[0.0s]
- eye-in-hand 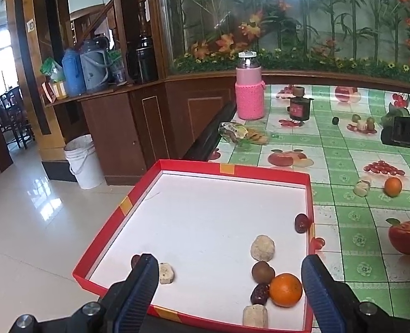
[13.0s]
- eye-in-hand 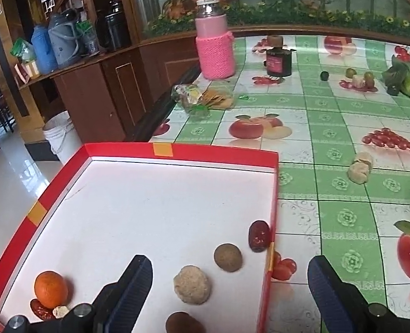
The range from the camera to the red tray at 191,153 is 29.5 cm.
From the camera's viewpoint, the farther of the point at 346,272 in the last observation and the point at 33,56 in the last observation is the point at 33,56 in the last observation.
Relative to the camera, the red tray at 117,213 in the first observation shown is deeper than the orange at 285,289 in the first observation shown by 12.7 cm.
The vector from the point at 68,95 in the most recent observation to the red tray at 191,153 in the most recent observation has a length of 155.6 cm.
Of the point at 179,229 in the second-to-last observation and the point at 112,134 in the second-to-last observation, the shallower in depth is the point at 179,229 in the second-to-last observation.
